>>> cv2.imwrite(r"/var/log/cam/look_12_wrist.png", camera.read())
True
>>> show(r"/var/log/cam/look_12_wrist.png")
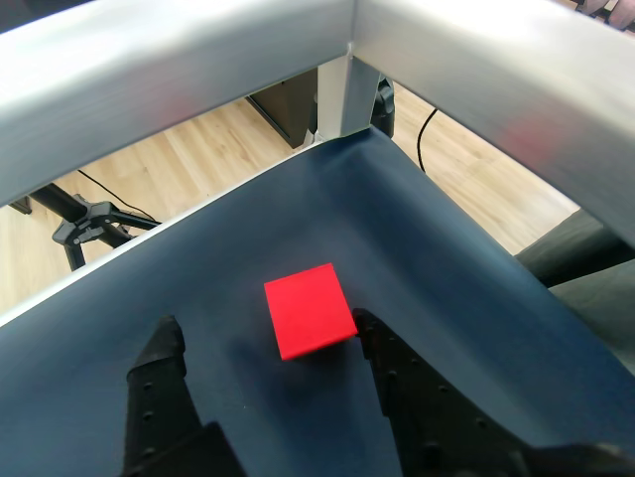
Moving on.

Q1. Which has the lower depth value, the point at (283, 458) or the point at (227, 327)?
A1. The point at (283, 458)

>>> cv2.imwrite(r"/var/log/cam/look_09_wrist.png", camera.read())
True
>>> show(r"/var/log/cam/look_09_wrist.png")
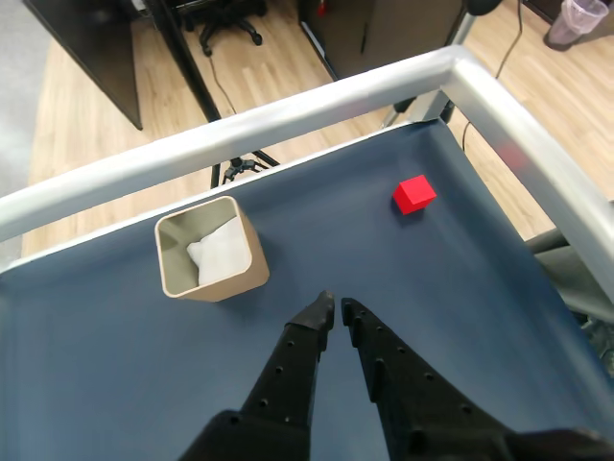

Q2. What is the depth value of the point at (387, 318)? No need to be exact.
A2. Around 283 mm

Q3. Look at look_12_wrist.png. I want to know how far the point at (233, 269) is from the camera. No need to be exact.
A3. Around 160 mm

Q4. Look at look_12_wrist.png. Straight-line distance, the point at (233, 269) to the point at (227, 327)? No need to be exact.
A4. Around 35 mm

